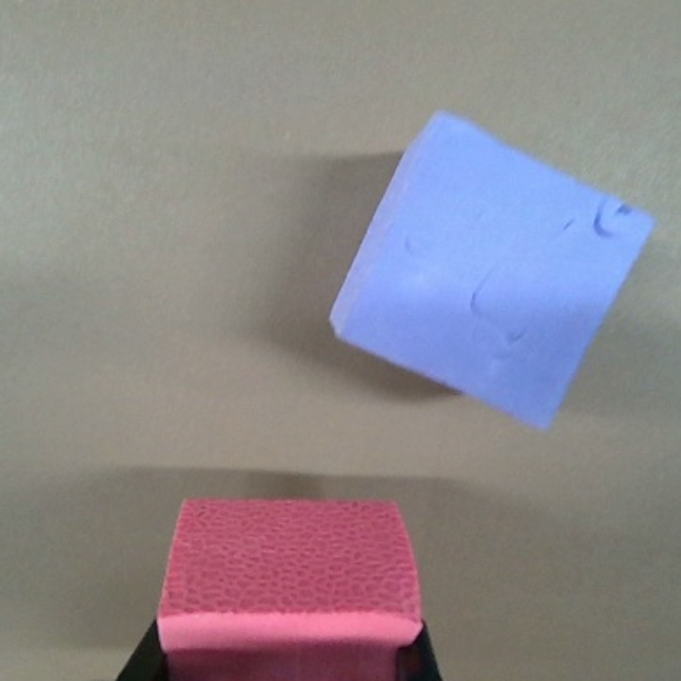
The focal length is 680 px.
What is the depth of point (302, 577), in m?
0.156
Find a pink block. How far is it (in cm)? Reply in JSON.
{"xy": [288, 606], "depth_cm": 14.6}
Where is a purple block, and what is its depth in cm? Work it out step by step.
Position in the image: (493, 262)
Edge pixels: (432, 378), (542, 164)
Apparent size = √((542 − 432)² + (378 − 164)²) = 241 px
Physical size ≈ 5.8 cm
Distance = focal length × physical size ÷ apparent size = 680 × 5.8 ÷ 241 = 16.4 cm
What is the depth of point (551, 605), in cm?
25.4
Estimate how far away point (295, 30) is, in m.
0.205
